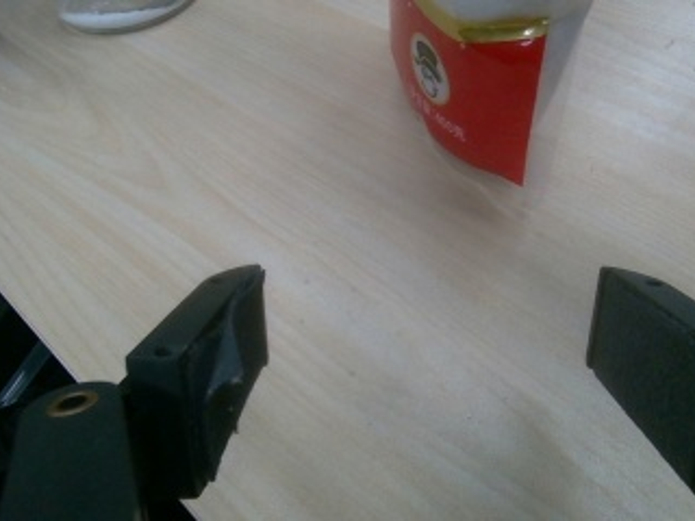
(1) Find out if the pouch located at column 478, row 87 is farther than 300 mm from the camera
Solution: No.
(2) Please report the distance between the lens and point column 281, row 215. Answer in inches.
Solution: Depth: 7 in.
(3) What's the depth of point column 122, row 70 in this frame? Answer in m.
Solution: Estimated at 0.23 m.
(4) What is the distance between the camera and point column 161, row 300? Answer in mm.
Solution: Close to 155 mm.
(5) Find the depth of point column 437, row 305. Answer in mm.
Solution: About 141 mm from the camera.
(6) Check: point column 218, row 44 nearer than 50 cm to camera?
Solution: Yes.
